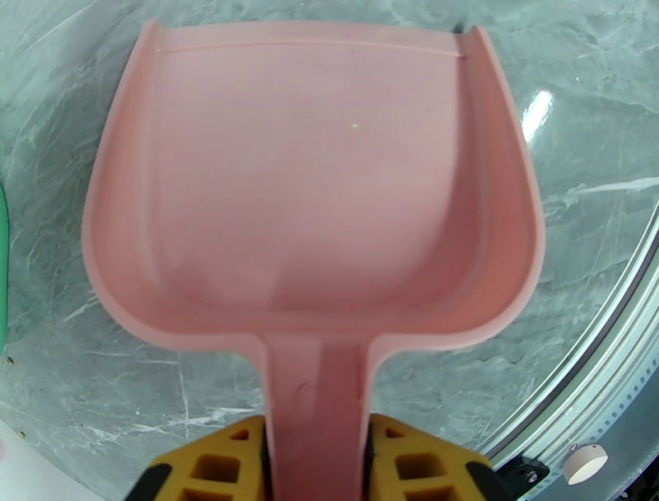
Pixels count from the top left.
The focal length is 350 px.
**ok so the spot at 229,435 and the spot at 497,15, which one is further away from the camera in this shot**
the spot at 497,15

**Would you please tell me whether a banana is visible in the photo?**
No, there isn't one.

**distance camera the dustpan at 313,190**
0.12 meters

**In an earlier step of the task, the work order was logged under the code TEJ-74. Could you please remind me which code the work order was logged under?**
TEJ-74

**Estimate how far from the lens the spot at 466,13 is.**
0.12 meters

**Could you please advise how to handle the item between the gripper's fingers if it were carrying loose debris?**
Please hold it firmly by the handle and keep its open front edge tilted slightly upwards so that nothing spills.

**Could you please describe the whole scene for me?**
A gripper with yellow and black fingers is at the handle of a pink dustpan, above a grey-green marbled surface. A green object is partly visible at the left edge, and a white one is partly visible in the lower left corner. A curved metallic rim runs along the right side, with a small round white piece near the lower right.

